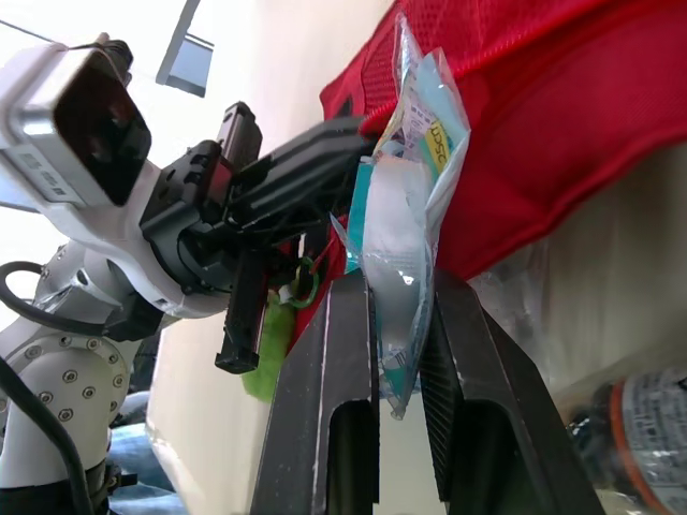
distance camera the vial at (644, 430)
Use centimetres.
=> 9.4
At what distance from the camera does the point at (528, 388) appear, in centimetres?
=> 6.1
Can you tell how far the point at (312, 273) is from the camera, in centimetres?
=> 19.2
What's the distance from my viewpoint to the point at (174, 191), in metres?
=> 0.156
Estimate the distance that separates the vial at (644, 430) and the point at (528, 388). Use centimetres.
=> 5.6
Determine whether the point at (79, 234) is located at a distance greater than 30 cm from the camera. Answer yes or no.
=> no
